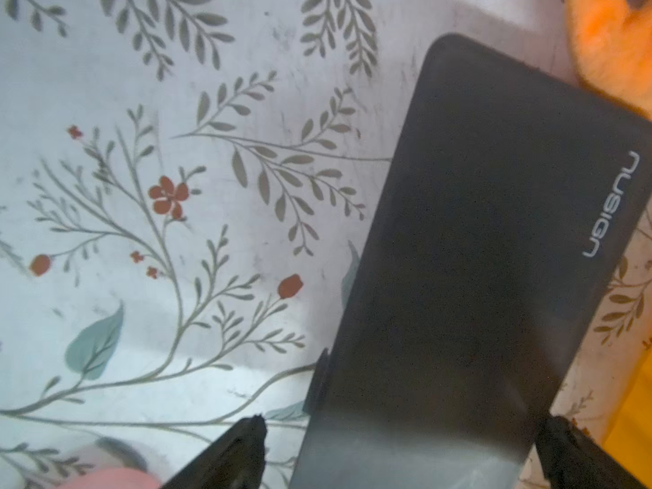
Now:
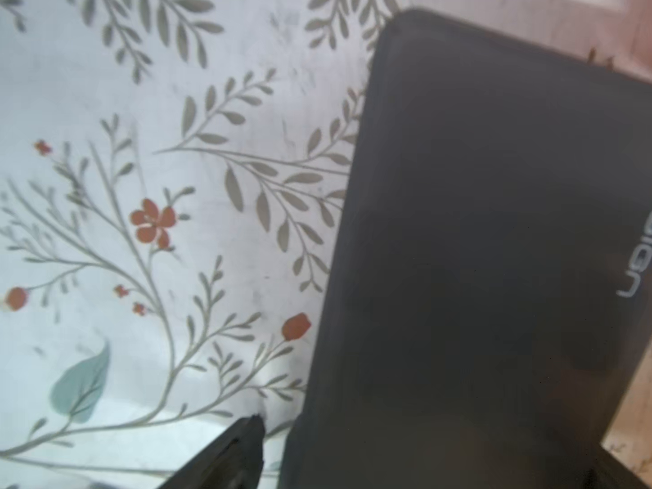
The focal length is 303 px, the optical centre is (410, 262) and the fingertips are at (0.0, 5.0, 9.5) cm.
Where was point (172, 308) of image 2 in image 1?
[182, 271]
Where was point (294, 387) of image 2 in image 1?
[287, 340]
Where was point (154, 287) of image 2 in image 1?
[166, 253]
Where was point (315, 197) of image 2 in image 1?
[307, 175]
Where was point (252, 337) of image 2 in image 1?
[252, 296]
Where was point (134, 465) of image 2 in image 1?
[140, 419]
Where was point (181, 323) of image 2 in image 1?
[189, 285]
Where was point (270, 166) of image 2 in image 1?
[270, 149]
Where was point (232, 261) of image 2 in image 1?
[236, 229]
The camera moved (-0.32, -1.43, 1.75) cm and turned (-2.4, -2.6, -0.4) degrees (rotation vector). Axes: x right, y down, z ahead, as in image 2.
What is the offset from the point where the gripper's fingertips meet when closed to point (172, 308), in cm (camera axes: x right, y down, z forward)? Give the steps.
Match in image 1: (182, 271)
Lens distortion: small
Corrected for the turn = (182, 271) rotated by (2.4, 2.6, 0.4) degrees = (203, 257)
Shift in y = 257 − 308 = -51 px
Pixels from centre = 257 − 262 = -5 px
Depth = (focal length × move down − pixels from centre × move ahead) ÷ shift = (303 × (-1.43) − (-5) × 1.75) ÷ (-51) = (-433.29 − (-8.75)) ÷ (-51) = -424.54 ÷ (-51) = 8.3 cm
Right of the camera = (x − centre x) × depth ÷ focal length = (172 − 410) × 8.3 ÷ 303 = -6.5 cm
Down from the camera = (y − centre y) × depth ÷ focal length = (308 − 262) × 8.3 ÷ 303 = 1.3 cm
Offset = (right, down, depth) − fingertips = (-6.5, 1.3, 8.3) − (0.0, 5.0, 9.5) = (-6.5, -3.7, -1.2) cm
Between the fingers? no
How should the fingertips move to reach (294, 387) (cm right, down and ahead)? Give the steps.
Match in image 1: (287, 340)
Lens distortion: small
Corrected for the turn = (287, 340) rotated by (2.4, 2.6, 0.4) degrees = (303, 325)
Shift in y = 325 − 387 = -62 px
Pixels from centre = 325 − 262 = 63 px
Depth = (focal length × move down − pixels from centre × move ahead) ÷ shift = (303 × (-1.43) − 63 × 1.75) ÷ (-62) = (-433.29 − 110.25) ÷ (-62) = -543.54 ÷ (-62) = 8.8 cm
Right of the camera ≈ -3.4 cm
Down from the camera ≈ 3.4 cm
Offset = (right, down, depth) − fingertips = (-3.4, 3.4, 8.8) − (0.0, 5.0, 9.5) = (-3.4, -1.6, -0.7) cm
Between the fingers? no
